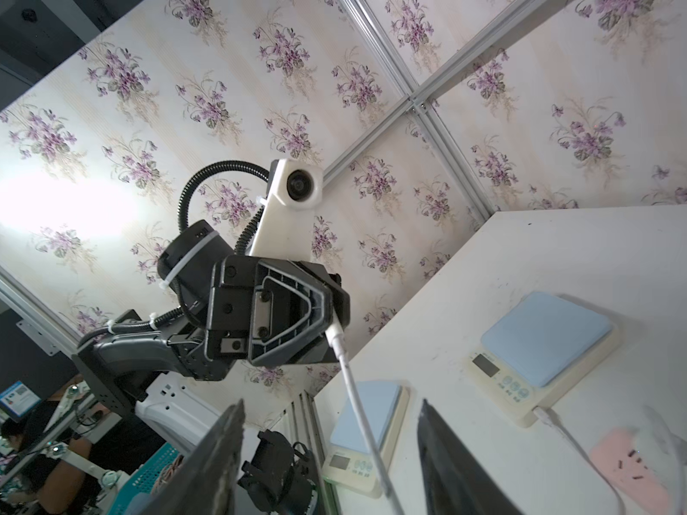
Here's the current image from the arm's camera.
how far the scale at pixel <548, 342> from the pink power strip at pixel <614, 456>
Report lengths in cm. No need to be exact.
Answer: Around 14 cm
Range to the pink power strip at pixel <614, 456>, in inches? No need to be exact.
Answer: Around 11 in
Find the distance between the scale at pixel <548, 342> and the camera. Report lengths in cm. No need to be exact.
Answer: Around 40 cm
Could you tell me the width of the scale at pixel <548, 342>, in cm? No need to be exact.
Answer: Around 17 cm
